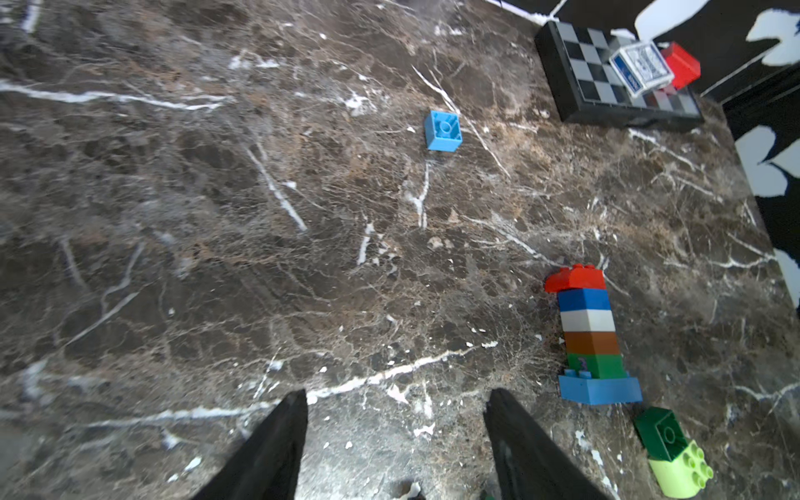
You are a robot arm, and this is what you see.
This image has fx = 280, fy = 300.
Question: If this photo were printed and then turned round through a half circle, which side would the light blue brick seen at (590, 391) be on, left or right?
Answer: left

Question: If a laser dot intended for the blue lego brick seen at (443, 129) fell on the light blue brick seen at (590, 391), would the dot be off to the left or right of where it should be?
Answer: right

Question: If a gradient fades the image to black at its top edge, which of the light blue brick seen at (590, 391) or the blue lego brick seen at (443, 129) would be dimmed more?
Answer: the blue lego brick

